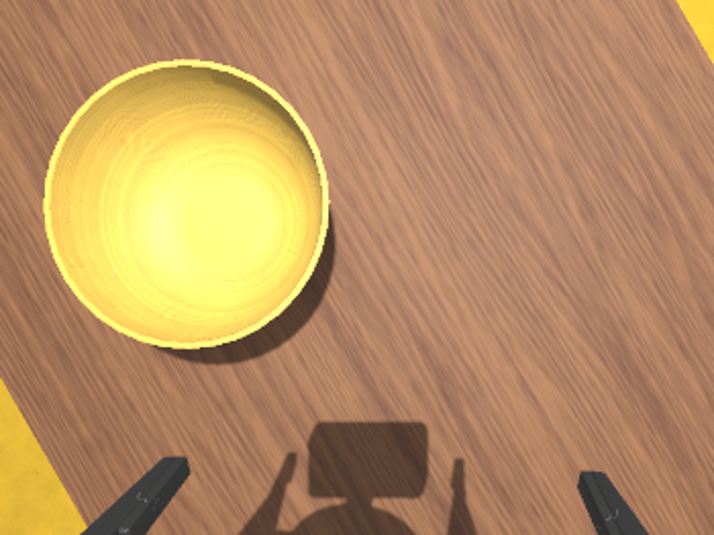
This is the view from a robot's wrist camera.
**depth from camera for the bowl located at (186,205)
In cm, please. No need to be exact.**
That's 29 cm.

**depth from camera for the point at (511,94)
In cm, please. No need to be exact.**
That's 26 cm.

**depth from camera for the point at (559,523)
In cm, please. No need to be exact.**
That's 23 cm.

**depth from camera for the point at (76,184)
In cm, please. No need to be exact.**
That's 26 cm.

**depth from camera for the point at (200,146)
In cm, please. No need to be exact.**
That's 28 cm.

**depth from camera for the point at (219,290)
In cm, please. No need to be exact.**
That's 27 cm.

